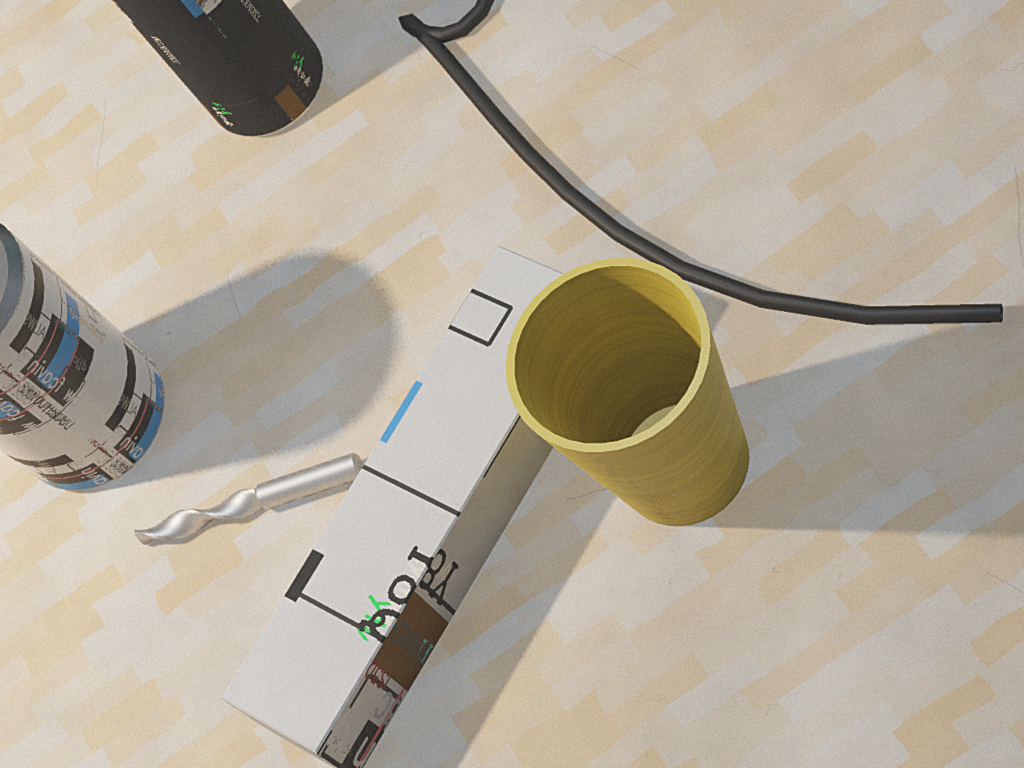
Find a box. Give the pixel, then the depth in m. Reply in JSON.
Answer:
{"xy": [402, 538], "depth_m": 0.864}

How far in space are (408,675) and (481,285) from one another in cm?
14.7

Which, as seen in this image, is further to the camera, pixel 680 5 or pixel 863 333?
pixel 680 5

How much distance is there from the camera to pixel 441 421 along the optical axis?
34.60 inches

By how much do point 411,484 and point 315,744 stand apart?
0.328 ft

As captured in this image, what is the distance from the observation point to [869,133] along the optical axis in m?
0.913

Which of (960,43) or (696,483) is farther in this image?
(960,43)

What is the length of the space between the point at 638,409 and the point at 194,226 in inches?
8.87

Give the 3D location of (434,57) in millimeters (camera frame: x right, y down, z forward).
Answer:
(-32, -134, 989)

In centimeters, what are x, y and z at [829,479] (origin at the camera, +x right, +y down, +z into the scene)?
(11.4, 3.4, 86.1)

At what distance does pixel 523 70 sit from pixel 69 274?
0.210 meters

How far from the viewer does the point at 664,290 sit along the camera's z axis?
0.813m

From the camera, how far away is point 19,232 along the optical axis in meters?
1.029

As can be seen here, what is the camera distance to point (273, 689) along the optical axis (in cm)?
85.7

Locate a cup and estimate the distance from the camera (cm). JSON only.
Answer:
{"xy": [626, 379], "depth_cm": 86.8}

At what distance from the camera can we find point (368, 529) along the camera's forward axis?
0.870 m

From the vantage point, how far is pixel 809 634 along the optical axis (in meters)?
0.840

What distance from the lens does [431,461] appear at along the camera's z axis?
2.865ft

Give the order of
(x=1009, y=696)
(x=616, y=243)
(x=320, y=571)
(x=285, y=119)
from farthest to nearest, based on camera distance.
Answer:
(x=285, y=119), (x=616, y=243), (x=320, y=571), (x=1009, y=696)
